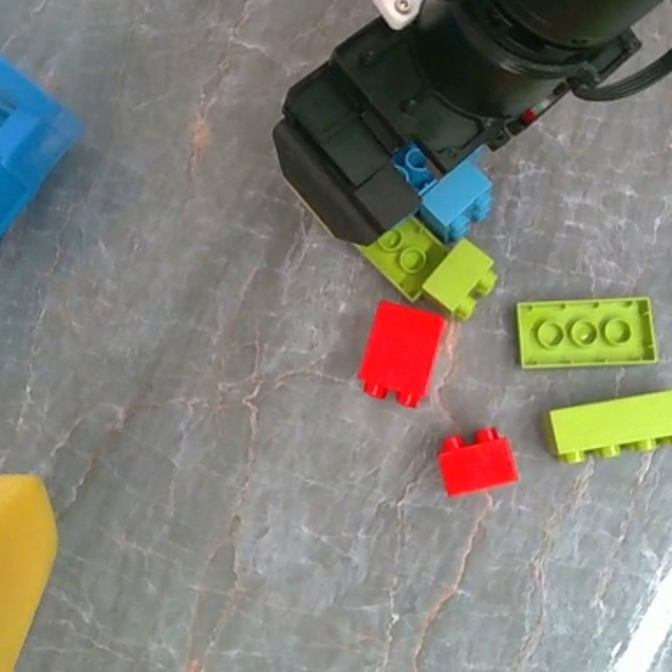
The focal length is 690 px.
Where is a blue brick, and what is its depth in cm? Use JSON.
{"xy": [455, 195], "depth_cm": 33.4}
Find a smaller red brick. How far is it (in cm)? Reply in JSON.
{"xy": [478, 462], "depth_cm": 30.1}
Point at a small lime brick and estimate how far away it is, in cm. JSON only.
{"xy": [403, 252], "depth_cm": 34.7}
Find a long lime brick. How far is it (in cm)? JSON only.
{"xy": [625, 424], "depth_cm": 30.0}
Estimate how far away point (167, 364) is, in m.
0.355
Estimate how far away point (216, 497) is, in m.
0.336
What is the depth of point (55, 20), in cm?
41.8
